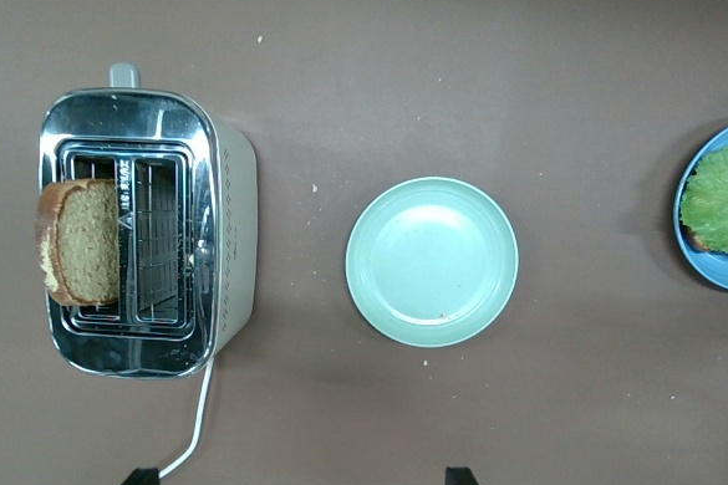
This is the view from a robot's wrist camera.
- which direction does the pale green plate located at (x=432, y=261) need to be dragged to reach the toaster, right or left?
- left
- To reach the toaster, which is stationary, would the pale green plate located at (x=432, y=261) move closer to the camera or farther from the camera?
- closer
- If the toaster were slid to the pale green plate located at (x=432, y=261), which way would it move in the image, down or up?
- down
